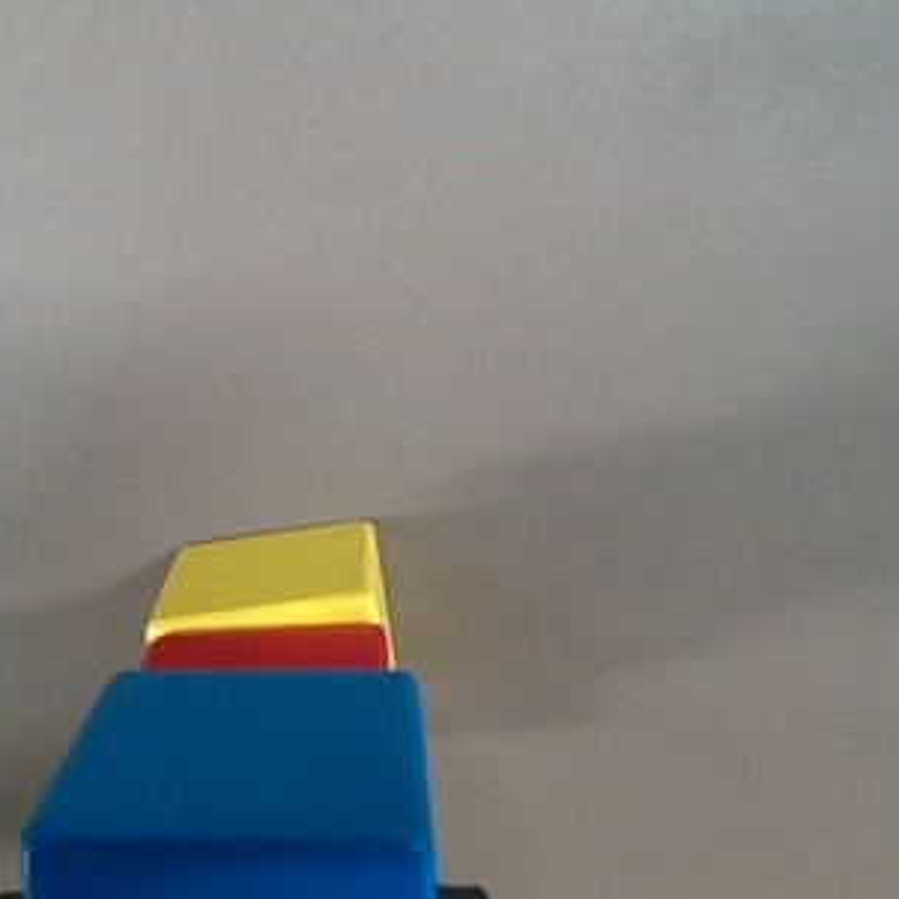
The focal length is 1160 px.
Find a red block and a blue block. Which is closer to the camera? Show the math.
Red block: pixel (362, 643), depth ≈ 23.4 cm
Blue block: pixel (231, 876), depth ≈ 13.8 cm
Depths: 13.8 < 23.4
Closer to the camera: blue block
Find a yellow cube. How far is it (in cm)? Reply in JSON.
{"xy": [312, 574], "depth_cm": 26.1}
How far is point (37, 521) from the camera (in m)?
0.29
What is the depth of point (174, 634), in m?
0.25
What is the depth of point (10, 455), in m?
0.28
